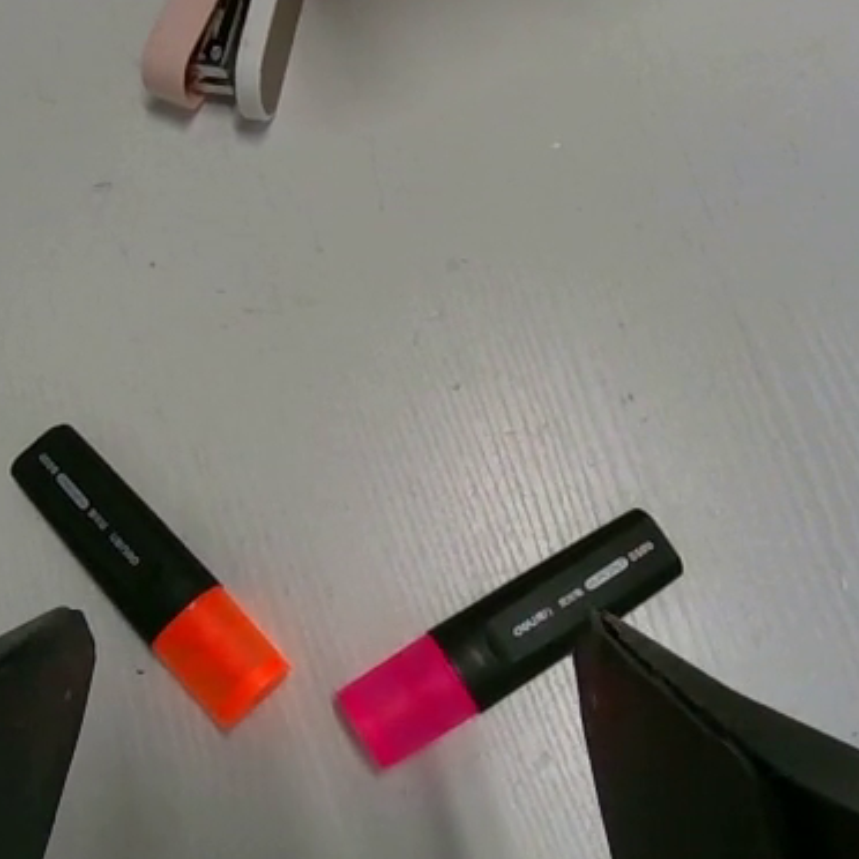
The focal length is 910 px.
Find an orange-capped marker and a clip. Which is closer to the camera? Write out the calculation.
Orange-capped marker: pixel (162, 587), depth: about 26.1 cm
Clip: pixel (222, 33), depth: about 29.1 cm
Comparison: 26.1 < 29.1
Answer: orange-capped marker
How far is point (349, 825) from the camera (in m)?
0.260
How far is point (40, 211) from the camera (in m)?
0.304
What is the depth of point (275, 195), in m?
0.300
